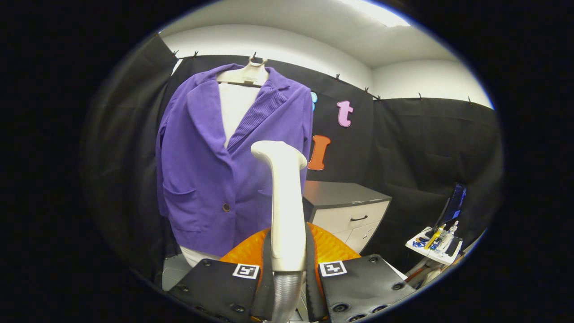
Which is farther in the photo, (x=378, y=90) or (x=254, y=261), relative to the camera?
(x=378, y=90)

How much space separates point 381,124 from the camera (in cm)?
135.9

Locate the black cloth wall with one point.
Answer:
[417, 143]

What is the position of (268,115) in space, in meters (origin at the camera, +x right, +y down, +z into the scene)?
(-0.056, -0.157, 0.358)

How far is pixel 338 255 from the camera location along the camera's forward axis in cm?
7.6

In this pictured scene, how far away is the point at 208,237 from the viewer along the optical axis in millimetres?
333

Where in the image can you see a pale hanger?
[244, 75]

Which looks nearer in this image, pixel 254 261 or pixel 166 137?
pixel 254 261

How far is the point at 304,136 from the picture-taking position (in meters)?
0.43

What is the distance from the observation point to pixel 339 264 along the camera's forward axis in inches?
2.45

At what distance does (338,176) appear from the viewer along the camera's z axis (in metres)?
1.29

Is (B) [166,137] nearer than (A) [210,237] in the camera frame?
Yes

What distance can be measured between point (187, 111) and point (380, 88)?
9.582ft

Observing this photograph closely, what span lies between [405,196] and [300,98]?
4.656ft

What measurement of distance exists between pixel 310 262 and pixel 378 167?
1.62m

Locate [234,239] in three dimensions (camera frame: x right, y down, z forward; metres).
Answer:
(-0.163, 0.244, 0.362)

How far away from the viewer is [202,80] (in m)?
0.28

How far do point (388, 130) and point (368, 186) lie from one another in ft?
2.46

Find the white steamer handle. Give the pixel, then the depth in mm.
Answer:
(286,211), 116 mm

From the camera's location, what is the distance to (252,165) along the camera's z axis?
35.0cm
